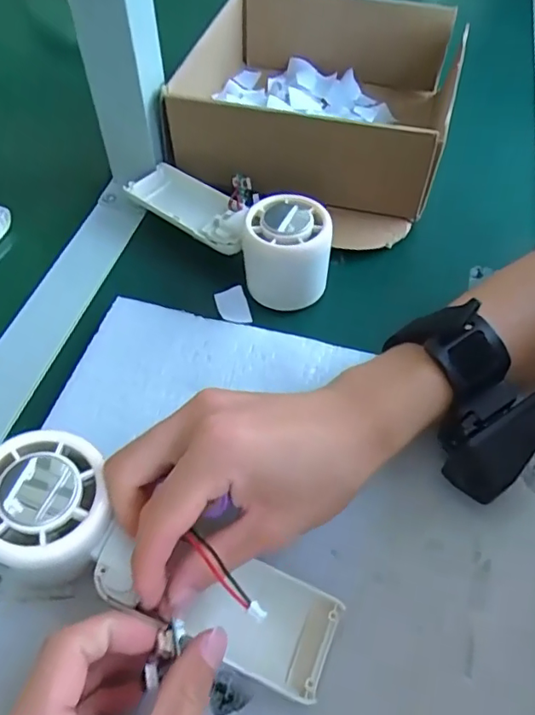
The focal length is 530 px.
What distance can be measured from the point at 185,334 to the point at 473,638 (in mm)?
225

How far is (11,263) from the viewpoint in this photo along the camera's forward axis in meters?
0.84

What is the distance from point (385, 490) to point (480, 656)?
0.274ft

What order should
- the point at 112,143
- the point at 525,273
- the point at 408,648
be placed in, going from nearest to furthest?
1. the point at 408,648
2. the point at 525,273
3. the point at 112,143

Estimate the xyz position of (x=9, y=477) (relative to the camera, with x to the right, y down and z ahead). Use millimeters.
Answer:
(-106, 49, 218)

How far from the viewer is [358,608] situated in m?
0.24

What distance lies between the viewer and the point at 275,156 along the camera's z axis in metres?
0.39

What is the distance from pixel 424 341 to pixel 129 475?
0.508ft

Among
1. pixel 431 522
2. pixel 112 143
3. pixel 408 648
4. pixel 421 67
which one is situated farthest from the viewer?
pixel 421 67

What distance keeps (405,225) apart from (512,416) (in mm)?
195

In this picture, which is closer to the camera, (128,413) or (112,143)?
(128,413)

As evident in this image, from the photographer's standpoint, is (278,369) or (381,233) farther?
(381,233)

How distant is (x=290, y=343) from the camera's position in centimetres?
32.9

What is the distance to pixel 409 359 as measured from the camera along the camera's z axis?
264 millimetres

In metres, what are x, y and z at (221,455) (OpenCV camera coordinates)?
(-0.018, 0.037, 0.203)

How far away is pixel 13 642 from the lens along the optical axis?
235 mm

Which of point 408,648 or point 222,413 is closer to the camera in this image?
point 222,413

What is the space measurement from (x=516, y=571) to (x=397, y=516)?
0.06 meters

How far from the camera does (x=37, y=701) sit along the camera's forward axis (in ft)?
0.55

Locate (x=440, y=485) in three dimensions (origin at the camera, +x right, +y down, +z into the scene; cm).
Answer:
(9.0, 6.7, 27.6)

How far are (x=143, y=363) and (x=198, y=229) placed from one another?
10.8cm

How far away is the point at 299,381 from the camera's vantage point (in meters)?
0.31

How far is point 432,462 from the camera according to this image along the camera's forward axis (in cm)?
28.1
